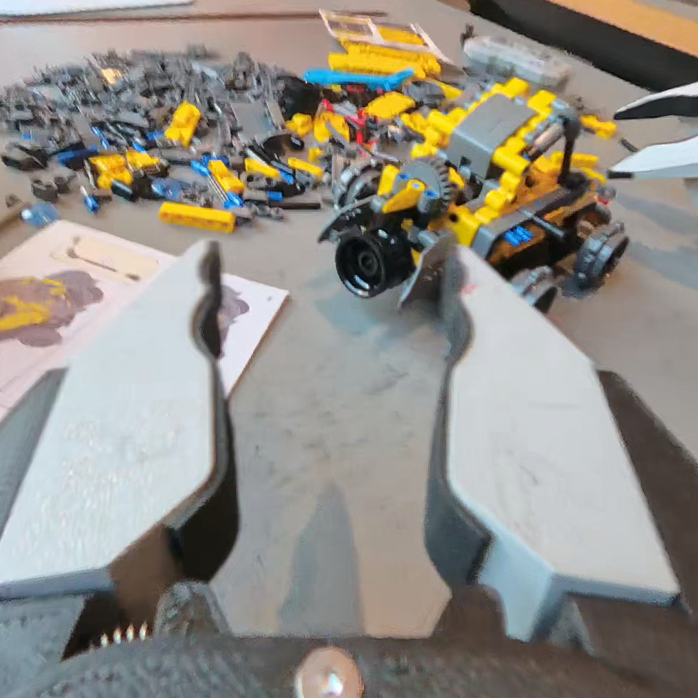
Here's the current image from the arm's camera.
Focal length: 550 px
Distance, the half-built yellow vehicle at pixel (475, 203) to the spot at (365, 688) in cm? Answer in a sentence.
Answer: I'd say 23.2 centimeters.
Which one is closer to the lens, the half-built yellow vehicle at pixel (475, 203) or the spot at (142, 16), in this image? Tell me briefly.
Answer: Should be the half-built yellow vehicle at pixel (475, 203).
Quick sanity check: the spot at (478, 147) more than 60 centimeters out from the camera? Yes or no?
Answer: no
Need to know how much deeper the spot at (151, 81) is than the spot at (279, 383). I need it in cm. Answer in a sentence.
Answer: It's 15.9 centimeters deeper.
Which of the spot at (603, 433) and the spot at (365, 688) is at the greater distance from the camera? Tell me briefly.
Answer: The spot at (603, 433).
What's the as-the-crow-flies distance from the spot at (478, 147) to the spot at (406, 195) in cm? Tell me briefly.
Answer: Roughly 4.5 centimeters.
